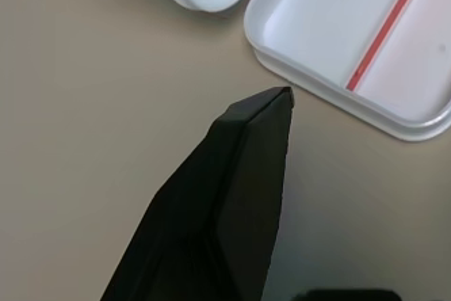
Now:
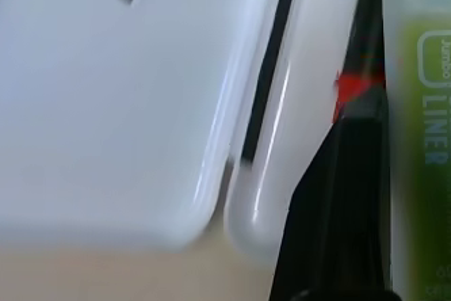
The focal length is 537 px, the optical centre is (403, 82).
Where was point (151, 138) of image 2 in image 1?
out of view
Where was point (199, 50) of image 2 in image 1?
out of view
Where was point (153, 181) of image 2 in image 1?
out of view
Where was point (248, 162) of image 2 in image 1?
out of view
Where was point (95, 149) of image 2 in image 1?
out of view
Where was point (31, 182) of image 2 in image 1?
out of view
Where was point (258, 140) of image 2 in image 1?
out of view
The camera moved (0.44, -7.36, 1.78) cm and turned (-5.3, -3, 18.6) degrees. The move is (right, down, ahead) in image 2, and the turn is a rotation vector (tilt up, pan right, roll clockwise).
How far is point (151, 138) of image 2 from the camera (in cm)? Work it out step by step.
Match in image 1: out of view, so can't triangulate
Depth by eye ≈ 16.9 cm
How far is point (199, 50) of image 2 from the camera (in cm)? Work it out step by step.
Match in image 1: out of view, so can't triangulate
Depth by eye ≈ 18.2 cm
